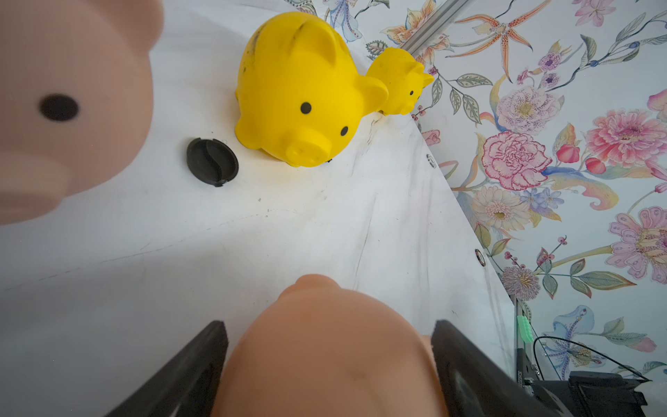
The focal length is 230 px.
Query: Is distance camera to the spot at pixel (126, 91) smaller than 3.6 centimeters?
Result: No.
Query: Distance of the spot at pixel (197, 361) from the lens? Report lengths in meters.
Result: 0.075 meters.
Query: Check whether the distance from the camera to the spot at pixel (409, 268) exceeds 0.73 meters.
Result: No.
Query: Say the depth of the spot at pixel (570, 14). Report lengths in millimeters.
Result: 521 millimeters.
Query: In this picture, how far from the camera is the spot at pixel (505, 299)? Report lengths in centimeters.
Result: 56.3 centimeters.
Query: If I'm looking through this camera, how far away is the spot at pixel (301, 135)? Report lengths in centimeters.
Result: 16.3 centimeters.
